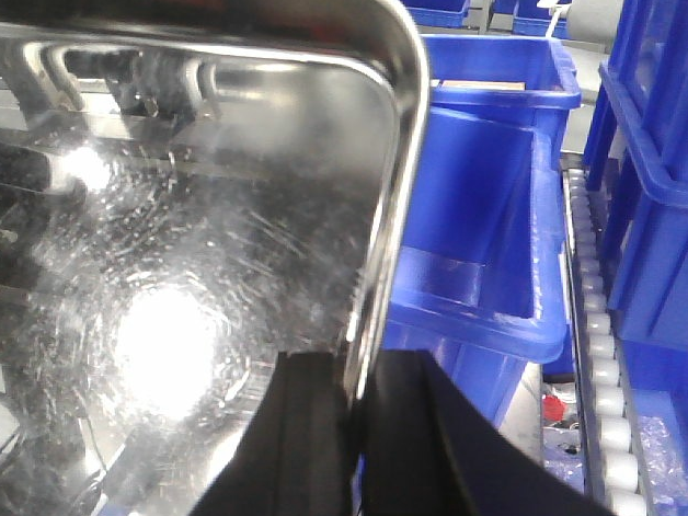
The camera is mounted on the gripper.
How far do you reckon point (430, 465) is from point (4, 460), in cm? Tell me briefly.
The Euclidean distance from point (430, 465) to point (4, 460) measures 15.8cm.
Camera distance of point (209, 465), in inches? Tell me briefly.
Point (209, 465) is at a depth of 6.6in.
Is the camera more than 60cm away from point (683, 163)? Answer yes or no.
No
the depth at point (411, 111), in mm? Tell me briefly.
Measured from the camera, point (411, 111) is 158mm away.
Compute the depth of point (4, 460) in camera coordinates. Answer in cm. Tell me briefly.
In camera coordinates, point (4, 460) has a depth of 17.9cm.
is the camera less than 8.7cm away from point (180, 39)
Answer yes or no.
No
